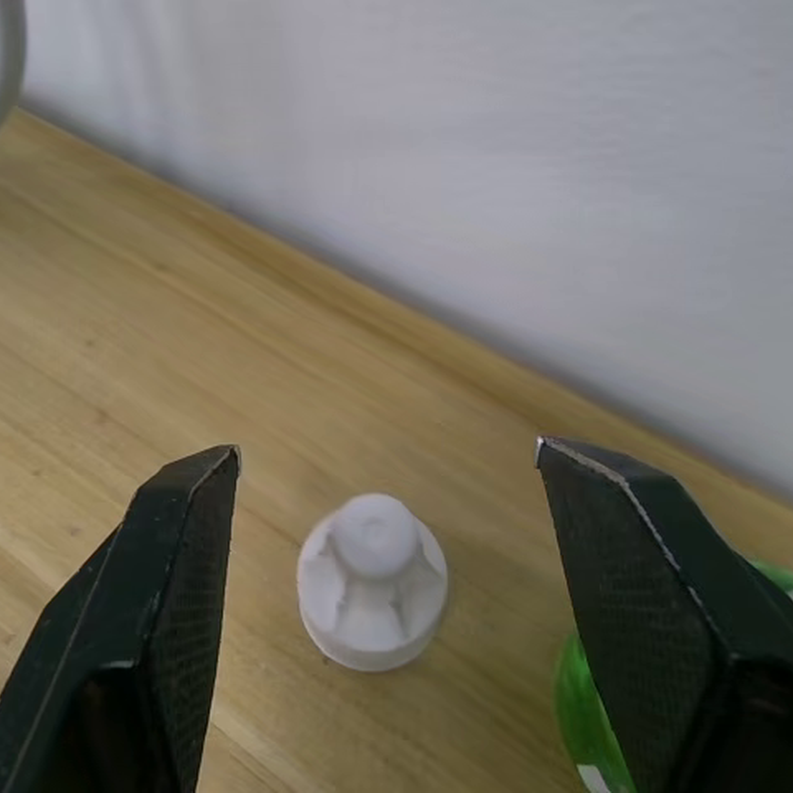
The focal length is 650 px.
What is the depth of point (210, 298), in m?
0.220
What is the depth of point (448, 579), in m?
0.167
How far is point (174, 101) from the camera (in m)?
0.245
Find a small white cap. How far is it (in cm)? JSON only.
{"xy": [374, 582], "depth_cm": 13.9}
